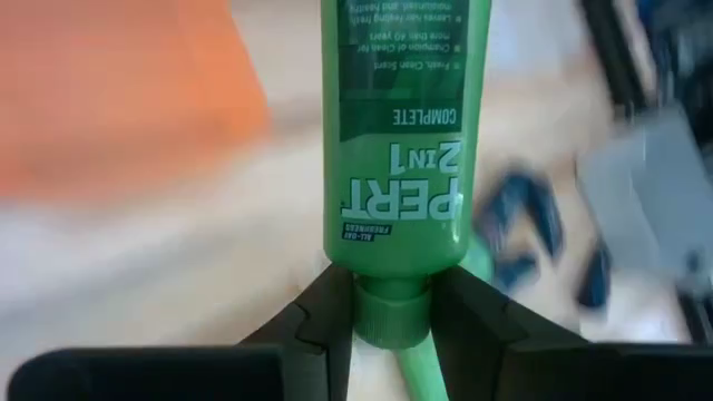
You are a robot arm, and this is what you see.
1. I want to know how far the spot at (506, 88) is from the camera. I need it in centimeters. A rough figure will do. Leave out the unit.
42
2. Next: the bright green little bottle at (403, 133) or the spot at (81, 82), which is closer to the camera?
bright green little bottle at (403, 133)
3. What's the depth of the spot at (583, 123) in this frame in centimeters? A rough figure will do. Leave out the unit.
49
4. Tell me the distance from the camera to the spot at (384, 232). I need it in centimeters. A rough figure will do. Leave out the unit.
8
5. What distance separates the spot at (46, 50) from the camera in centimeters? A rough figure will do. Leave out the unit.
21
